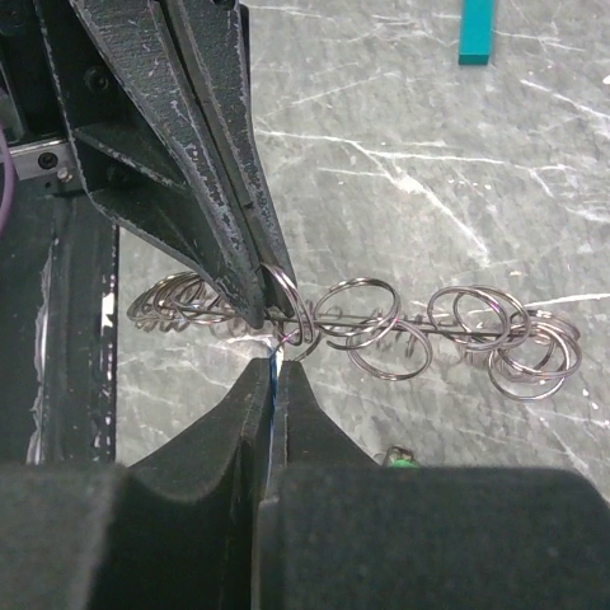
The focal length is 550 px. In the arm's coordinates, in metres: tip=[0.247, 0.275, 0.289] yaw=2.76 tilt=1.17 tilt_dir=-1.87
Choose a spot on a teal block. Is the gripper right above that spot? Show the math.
Teal block: at (475, 31)
Going straight down, the gripper lands at: (362, 433)
Error right in the picture ≈ 0.110 m
Error up in the picture ≈ 0.335 m
Picture right, in the arm's axes = (cos(yaw), sin(yaw)) = (cos(2.76), sin(2.76)) = (-0.928, 0.372)
Picture up, in the arm's axes = (-sin(yaw), cos(yaw)) = (-0.372, -0.928)
Move = error right × picture right + error up × picture up = 0.110 × (-0.928, 0.372) + 0.335 × (-0.372, -0.928) = (-0.227, -0.270) m
Target = tip + move = (0.247, 0.275) + (-0.227, -0.270) = (0.020, 0.005) m
Distance to move = √((-0.227)² + (-0.270)²) = 0.353 m
Lined up (within 0.02 m)? 0.353 ≥ 0.02, so no
